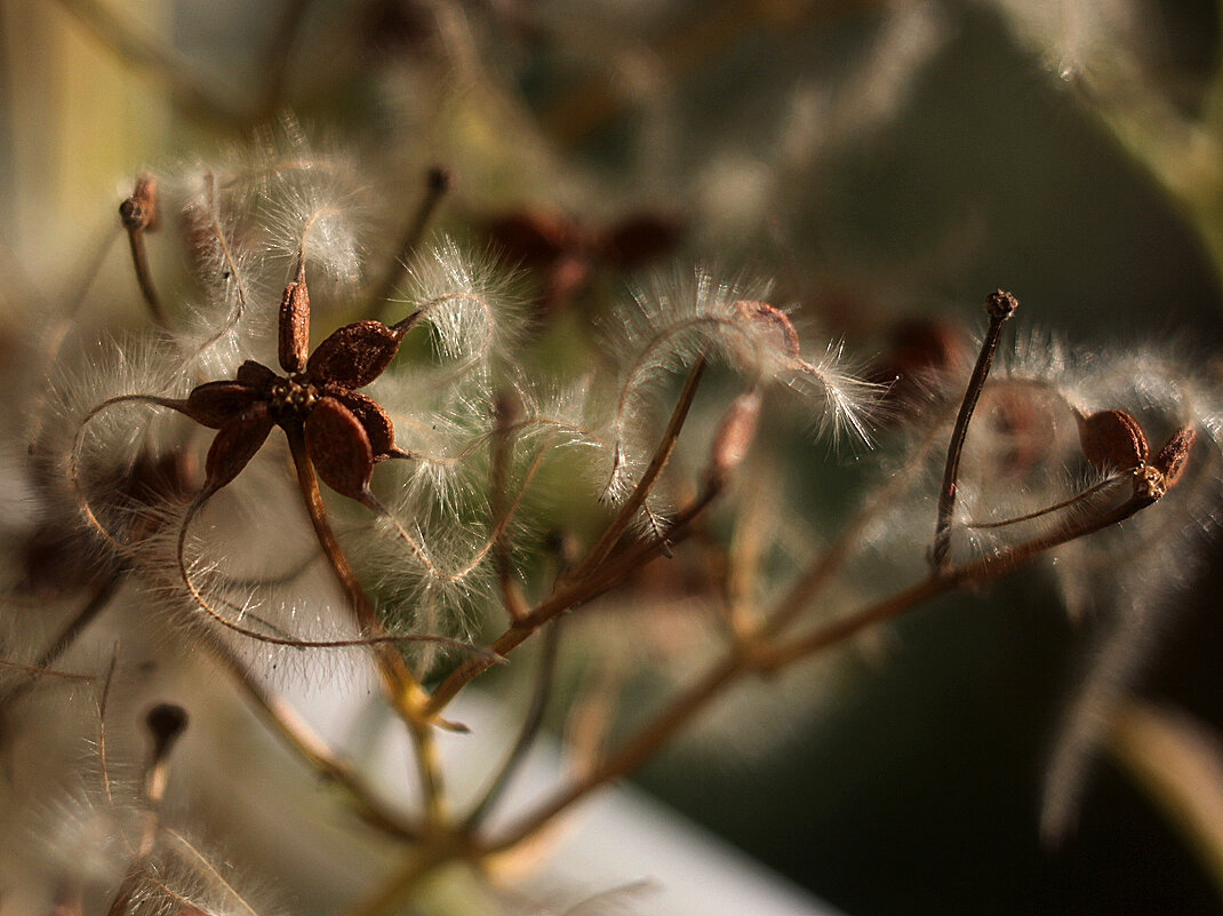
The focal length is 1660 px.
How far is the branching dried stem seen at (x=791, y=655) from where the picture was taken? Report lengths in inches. Seen from the camera, the branching dried stem seen at (x=791, y=655) lies at a depth of 5.0 inches.
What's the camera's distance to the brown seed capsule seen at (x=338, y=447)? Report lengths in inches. The camera is separated from the brown seed capsule seen at (x=338, y=447) by 4.0 inches.
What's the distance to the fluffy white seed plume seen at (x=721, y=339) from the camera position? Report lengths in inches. Seen from the camera, the fluffy white seed plume seen at (x=721, y=339) lies at a depth of 4.2 inches.
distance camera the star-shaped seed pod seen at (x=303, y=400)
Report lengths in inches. From the viewpoint of this photo, the star-shaped seed pod seen at (x=303, y=400) is 4.1 inches away.
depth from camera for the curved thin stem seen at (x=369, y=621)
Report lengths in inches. The curved thin stem seen at (x=369, y=621) sits 4.2 inches from the camera.
